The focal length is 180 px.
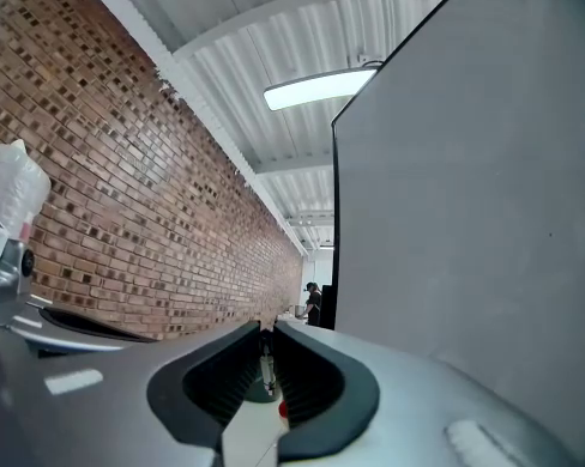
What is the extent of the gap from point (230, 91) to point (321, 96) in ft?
3.301

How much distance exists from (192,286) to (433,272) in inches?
59.21

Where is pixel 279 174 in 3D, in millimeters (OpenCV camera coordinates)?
(-166, -826, 2433)

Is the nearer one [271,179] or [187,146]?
[187,146]

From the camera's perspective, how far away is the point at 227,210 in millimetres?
1785

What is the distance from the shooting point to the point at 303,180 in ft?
9.323

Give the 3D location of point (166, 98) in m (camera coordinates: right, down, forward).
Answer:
(-0.912, -1.016, 0.961)

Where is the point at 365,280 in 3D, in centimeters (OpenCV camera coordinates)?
(14.0, 9.0, 33.4)

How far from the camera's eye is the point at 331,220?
3.596 metres

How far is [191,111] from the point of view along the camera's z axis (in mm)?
1221

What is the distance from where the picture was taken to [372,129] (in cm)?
40.9

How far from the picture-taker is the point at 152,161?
0.941 m

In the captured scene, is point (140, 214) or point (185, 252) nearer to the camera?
point (140, 214)

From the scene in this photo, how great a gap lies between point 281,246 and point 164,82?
2.906 meters

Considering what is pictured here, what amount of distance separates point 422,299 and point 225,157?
1982mm

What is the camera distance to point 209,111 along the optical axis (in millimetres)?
1435

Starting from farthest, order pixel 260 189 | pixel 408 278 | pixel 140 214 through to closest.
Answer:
pixel 260 189, pixel 140 214, pixel 408 278

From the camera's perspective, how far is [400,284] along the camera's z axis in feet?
0.876

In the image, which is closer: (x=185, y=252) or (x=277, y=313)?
(x=185, y=252)

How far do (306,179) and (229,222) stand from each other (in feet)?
5.037

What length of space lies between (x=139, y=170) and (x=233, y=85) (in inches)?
50.83

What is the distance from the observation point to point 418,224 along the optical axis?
10.44 inches

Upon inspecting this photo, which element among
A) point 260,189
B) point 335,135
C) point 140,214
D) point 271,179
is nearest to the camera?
point 335,135
